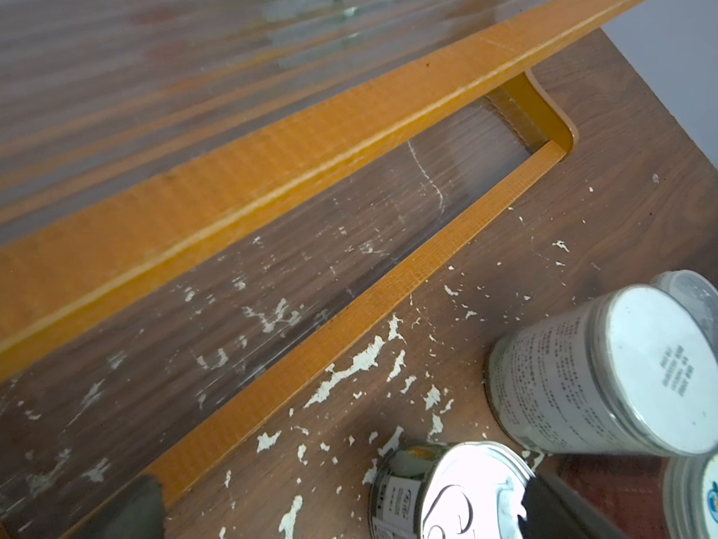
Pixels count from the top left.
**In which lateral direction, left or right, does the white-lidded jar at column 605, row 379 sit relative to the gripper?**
Looks like right.

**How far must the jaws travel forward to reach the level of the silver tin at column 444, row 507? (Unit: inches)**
That'd be 2in.

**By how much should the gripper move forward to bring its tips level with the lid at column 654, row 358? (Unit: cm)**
It's 10cm.

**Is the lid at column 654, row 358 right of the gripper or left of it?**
Pretty sure it's right.

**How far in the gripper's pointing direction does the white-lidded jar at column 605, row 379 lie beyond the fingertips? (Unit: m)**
About 0.09m along the axis.

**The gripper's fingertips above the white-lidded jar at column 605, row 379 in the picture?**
No.

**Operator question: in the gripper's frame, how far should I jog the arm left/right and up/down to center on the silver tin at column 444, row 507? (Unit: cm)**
You'd move 5cm right and 8cm down.

